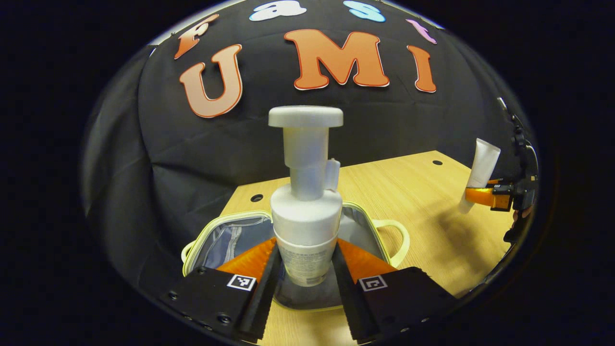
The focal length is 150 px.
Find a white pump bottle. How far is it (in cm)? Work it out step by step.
Position in the image: (306, 201)
Edges: (271, 196), (340, 196)
Span in the image = 340 - 271 = 69 px
Actual span ≈ 4.4 cm
Depth = focal length · actual span / span in the image = 150 · 4.4 / 69 = 9.6 cm
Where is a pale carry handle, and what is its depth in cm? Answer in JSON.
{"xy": [378, 222], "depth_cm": 34.0}
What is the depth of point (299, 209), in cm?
8.7
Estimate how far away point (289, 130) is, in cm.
7.6
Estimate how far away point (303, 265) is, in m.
0.103
